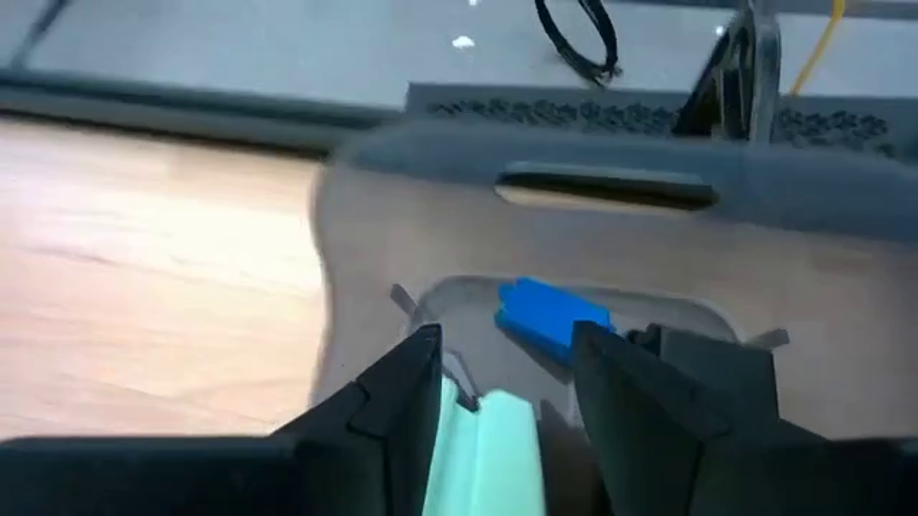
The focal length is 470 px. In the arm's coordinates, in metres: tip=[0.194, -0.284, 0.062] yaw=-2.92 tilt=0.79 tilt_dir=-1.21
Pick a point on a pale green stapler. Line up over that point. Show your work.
Pale green stapler: at (488, 445)
Spot straight below the gripper: (516, 386)
Gap right in the picture ≈ -0.008 m
Gap up in the picture ≈ -0.022 m
Picture right, in the arm's axes = (cos(yaw), sin(yaw)) = (cos(-2.92), sin(-2.92)) = (-0.976, -0.220)
Picture up, in the arm's axes = (-sin(yaw), cos(yaw)) = (0.220, -0.976)
Move = gap right * picture right + gap up * picture up = -0.008 * (-0.976, -0.220) + (-0.022) * (0.220, -0.976) = (0.003, 0.023) m
New position = tip + move = (0.194, -0.284) + (0.003, 0.023) = (0.197, -0.261) m
Distance to move = sqrt(0.003^2 + 0.023^2) = 0.023 m
Lined up before the move (within 0.02 m)? 0.023 >= 0.02, so no
